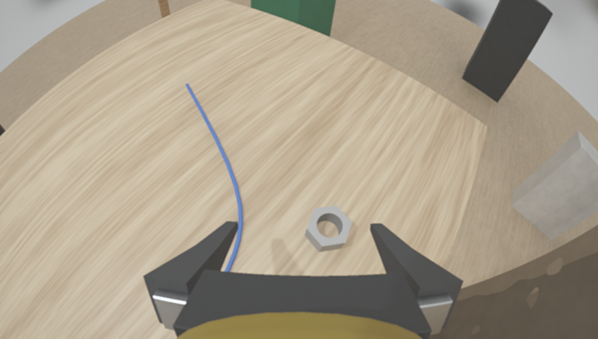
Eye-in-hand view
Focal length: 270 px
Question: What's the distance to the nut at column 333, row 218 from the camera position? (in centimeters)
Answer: approx. 21.5 cm

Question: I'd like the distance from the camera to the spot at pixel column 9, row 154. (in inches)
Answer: approx. 8.9 in

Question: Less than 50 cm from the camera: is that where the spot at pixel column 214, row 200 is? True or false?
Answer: true

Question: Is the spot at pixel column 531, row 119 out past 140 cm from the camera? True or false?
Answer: true

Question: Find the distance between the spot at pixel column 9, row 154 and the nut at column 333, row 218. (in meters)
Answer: approx. 0.464 m

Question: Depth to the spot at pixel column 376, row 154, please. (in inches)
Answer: approx. 10.5 in

